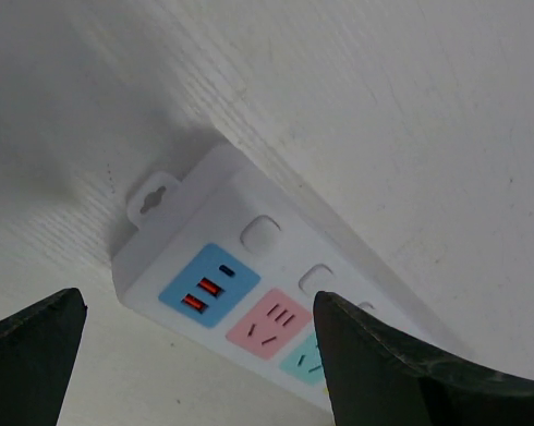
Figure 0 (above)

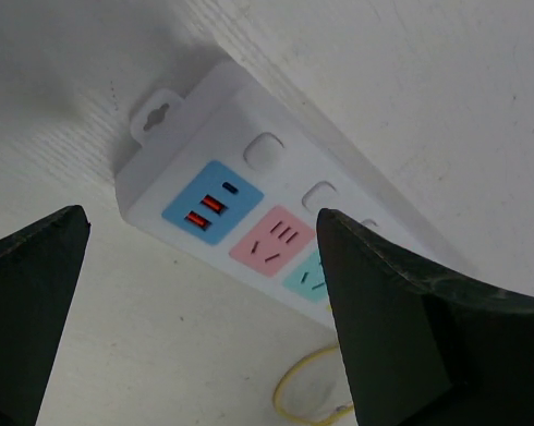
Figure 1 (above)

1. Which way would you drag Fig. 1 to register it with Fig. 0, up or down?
down
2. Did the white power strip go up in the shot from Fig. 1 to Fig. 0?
no
